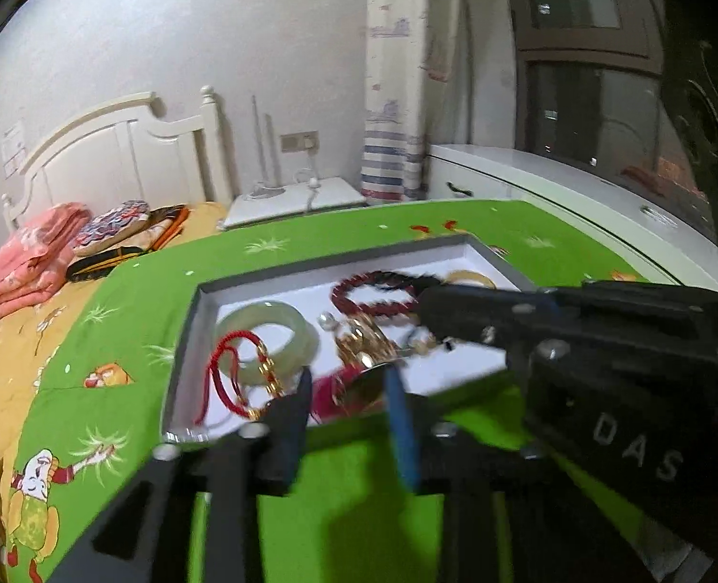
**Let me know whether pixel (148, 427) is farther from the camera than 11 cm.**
Yep

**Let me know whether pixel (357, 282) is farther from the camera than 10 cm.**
Yep

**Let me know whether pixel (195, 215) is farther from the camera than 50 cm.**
Yep

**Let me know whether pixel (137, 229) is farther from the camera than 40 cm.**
Yep

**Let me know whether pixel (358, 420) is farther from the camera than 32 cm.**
Nope

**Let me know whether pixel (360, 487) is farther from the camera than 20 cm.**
Nope

